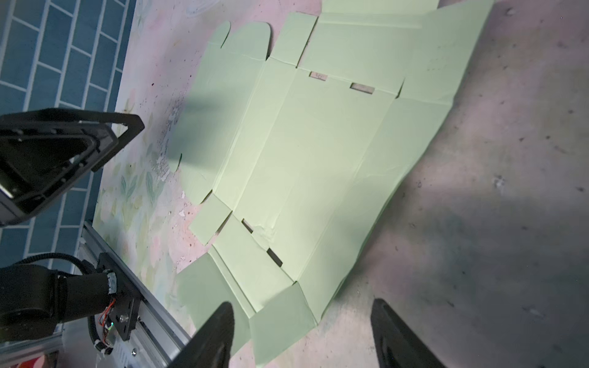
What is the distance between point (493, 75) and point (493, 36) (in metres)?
0.02

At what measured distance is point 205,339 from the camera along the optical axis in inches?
2.77

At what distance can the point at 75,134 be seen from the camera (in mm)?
157

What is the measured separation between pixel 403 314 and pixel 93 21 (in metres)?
0.84

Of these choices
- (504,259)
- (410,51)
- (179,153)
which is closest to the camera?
(504,259)

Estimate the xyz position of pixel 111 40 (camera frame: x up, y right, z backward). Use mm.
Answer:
(377, -495, -548)

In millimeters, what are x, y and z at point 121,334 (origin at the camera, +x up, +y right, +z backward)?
(-207, -278, -323)

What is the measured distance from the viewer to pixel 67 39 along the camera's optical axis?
48.9 cm

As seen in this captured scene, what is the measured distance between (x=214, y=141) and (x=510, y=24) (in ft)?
0.88

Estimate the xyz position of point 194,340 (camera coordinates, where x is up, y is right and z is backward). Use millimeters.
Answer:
(-48, -36, -71)

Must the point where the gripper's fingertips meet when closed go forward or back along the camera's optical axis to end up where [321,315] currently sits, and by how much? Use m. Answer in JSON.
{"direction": "forward", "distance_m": 0.042}

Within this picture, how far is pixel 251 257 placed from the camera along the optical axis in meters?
0.20

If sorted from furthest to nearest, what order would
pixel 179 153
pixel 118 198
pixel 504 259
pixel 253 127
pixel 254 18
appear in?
pixel 118 198 → pixel 179 153 → pixel 254 18 → pixel 253 127 → pixel 504 259

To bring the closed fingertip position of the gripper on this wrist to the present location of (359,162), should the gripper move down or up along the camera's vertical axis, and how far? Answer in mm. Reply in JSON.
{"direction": "up", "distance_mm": 71}

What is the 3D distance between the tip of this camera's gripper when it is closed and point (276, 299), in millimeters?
83

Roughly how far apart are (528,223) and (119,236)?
0.56 m

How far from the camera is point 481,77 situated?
118 millimetres

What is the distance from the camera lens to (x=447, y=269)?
0.12m

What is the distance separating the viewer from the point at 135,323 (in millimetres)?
320

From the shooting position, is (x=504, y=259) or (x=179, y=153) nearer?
(x=504, y=259)

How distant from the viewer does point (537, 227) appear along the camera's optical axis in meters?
0.10

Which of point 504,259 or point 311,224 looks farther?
point 311,224

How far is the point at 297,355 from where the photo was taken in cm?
16.3

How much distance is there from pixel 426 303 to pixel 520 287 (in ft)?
0.14

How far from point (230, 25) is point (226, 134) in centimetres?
14.1

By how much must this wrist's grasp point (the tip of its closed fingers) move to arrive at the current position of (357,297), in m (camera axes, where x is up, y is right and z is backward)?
(-0.017, 0.041, -0.048)
